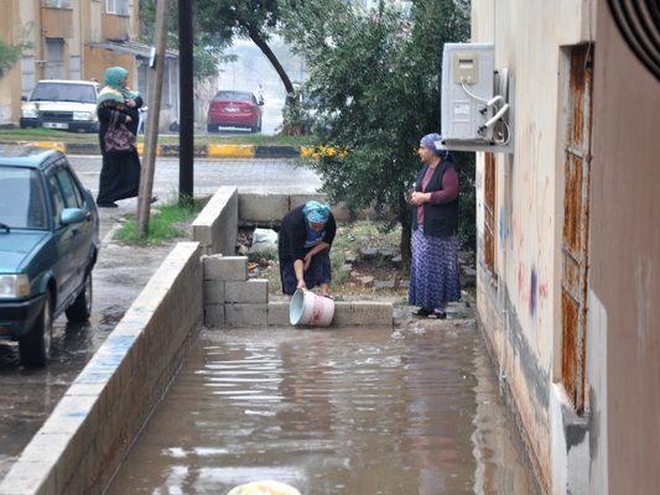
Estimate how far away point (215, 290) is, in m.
13.91
